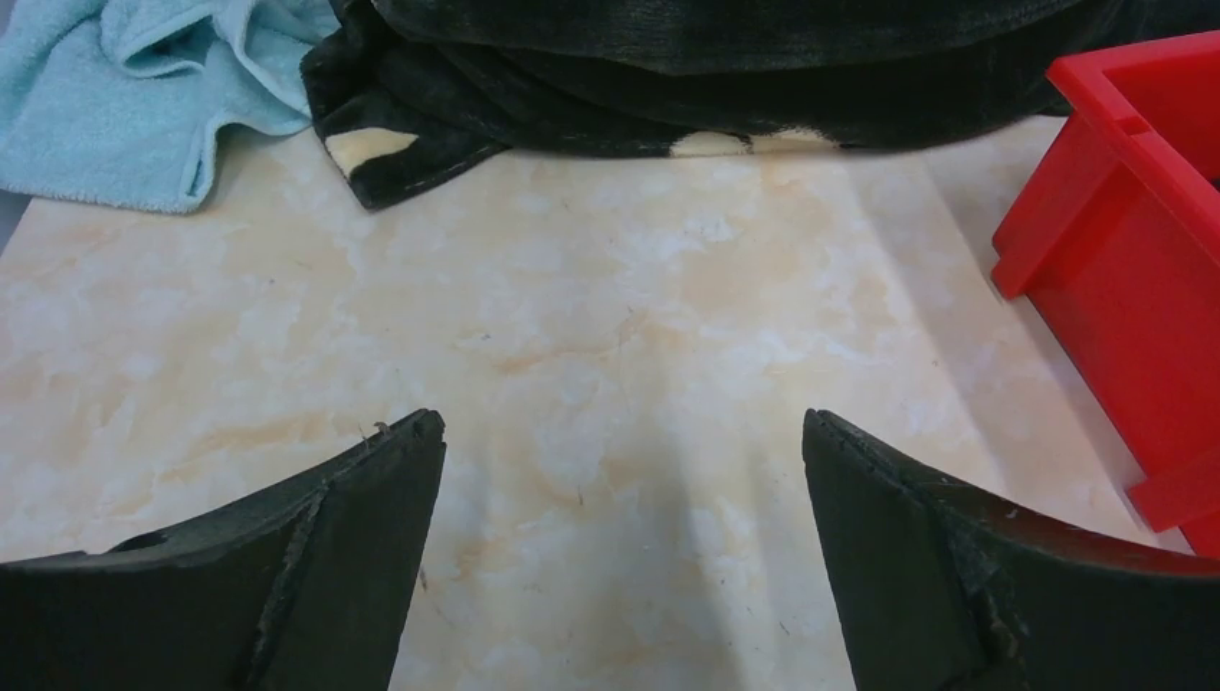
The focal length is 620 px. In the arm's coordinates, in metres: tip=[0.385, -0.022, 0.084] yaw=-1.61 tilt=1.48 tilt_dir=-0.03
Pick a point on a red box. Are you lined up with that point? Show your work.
Red box: at (1107, 236)
Spot straight below the gripper: (639, 521)
Offset right in the image: about 0.151 m
Offset up in the image: about 0.069 m
Image right, in the arm's axes = (cos(yaw), sin(yaw)) = (cos(-1.61), sin(-1.61)) = (-0.039, -0.999)
Image up, in the arm's axes = (-sin(yaw), cos(yaw)) = (0.999, -0.039)
Move = offset right * image right + offset up * image up = 0.151 * (-0.039, -0.999) + 0.069 * (0.999, -0.039) = (0.063, -0.154) m
New position = tip + move = (0.385, -0.022) + (0.063, -0.154) = (0.448, -0.176) m
Length of the move = sqrt(0.063^2 + (-0.154)^2) = 0.166 m
Lined up (within 0.02 m)? 0.166 >= 0.02, so no
